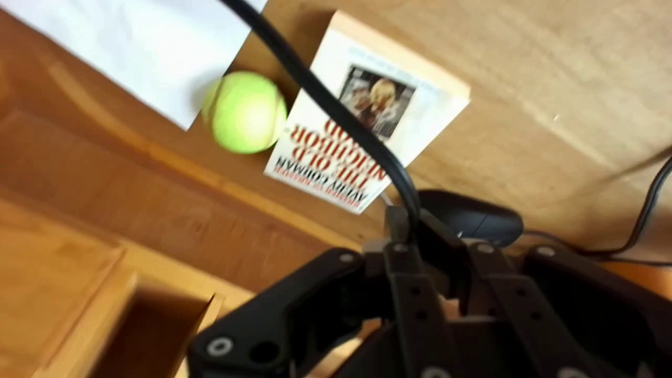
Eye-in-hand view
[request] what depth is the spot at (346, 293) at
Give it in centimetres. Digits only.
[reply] 11.6
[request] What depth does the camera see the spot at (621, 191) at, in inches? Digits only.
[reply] 11.8
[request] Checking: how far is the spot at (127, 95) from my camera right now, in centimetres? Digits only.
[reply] 36.9
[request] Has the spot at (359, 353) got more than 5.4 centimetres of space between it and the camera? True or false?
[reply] True.
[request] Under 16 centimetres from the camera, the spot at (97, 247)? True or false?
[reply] False.
